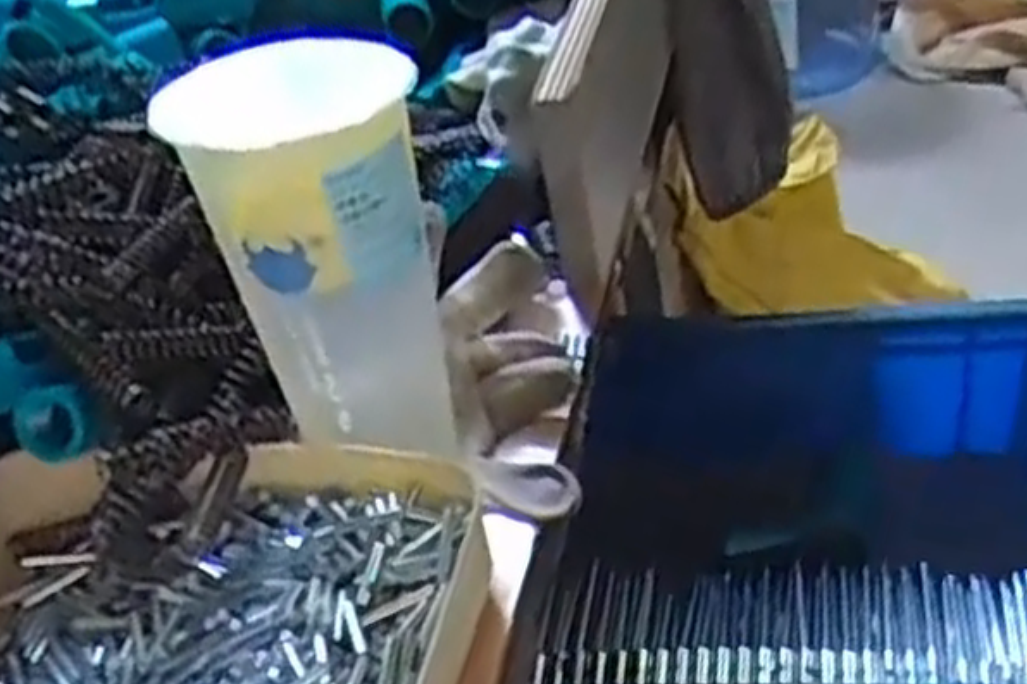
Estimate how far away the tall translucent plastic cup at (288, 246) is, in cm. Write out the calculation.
Edges: (283, 40), (327, 444)
Actual size: about 15.4 cm
Apparent size = sqrt((327 - 283)^2 + (444 - 40)^2) = 406 px
Focal length: about 1260 px
Depth = focal length * actual size / apparent size = 1260 * 15.4 / 406 = 47.8 cm
